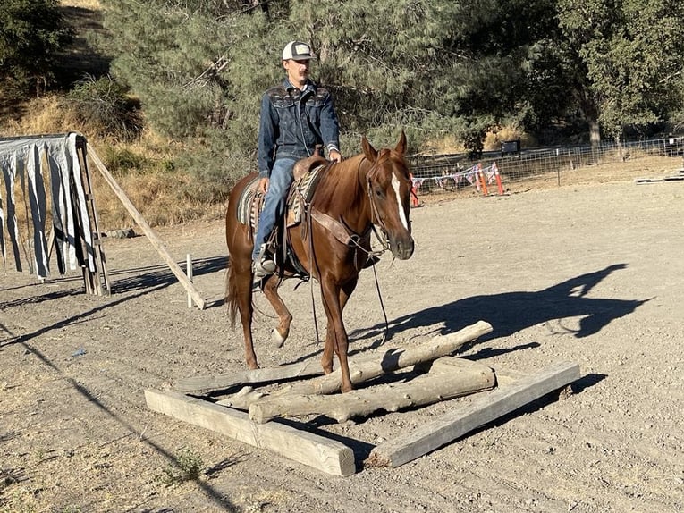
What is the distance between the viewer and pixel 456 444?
534 centimetres

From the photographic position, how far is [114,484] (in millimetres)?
5067

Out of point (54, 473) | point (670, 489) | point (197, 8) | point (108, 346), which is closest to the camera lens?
point (670, 489)

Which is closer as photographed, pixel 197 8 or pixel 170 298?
pixel 170 298

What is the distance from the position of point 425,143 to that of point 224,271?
12643mm

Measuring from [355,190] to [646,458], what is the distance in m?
3.00

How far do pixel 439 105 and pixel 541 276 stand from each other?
15108 mm

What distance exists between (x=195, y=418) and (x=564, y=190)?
2051cm

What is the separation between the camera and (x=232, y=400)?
6223 mm

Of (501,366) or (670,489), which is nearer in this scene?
(670,489)

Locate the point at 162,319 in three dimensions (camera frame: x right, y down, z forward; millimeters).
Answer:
(-2799, 982, 11369)

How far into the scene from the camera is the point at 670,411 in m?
5.73

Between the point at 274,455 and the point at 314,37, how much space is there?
19705mm

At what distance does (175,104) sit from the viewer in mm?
25238

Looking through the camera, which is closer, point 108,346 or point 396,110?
point 108,346

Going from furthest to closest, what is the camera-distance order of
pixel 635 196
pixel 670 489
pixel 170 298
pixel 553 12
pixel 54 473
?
pixel 553 12, pixel 635 196, pixel 170 298, pixel 54 473, pixel 670 489

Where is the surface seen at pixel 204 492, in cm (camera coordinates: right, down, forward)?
(-90, 155, 479)

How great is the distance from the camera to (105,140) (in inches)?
1304

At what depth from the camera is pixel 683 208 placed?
1768 centimetres

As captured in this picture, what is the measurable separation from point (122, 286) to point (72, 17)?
3890 cm

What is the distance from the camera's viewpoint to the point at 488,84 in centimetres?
2861

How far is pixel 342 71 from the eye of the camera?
23.7 meters

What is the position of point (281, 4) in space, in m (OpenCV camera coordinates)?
(-2.18, -9.01, 26.14)
